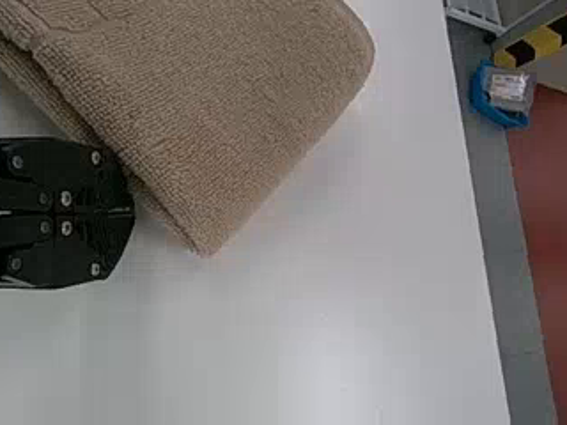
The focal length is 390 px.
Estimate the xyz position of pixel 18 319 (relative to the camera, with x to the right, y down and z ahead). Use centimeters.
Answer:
(-12.2, 5.0, 17.0)

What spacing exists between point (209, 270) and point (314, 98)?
0.119 meters

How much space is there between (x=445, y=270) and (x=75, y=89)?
0.289 meters

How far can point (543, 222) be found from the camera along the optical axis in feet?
6.450

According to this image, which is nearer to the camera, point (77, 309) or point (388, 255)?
point (77, 309)

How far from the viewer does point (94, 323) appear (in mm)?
185

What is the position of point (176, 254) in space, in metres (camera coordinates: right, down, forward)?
(-0.059, 0.023, 0.210)

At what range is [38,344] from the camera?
0.172 metres

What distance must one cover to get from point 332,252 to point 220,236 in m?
0.095

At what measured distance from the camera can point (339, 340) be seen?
0.838ft

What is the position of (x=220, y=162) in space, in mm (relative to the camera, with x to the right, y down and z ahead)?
(-33, -26, 198)

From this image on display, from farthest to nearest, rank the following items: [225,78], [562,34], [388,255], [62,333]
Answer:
1. [562,34]
2. [388,255]
3. [225,78]
4. [62,333]

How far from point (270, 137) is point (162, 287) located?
102mm

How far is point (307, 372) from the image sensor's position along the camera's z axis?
9.43 inches

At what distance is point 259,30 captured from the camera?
0.723 feet

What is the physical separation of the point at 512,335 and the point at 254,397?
71.21 inches

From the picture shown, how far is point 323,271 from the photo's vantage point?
0.848 feet

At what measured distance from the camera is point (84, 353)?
18.1cm

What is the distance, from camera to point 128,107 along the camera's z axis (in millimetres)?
177

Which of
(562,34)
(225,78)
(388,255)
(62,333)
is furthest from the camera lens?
(562,34)

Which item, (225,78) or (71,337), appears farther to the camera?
(225,78)

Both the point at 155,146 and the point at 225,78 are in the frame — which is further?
the point at 225,78

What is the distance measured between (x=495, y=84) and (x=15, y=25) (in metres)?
2.006
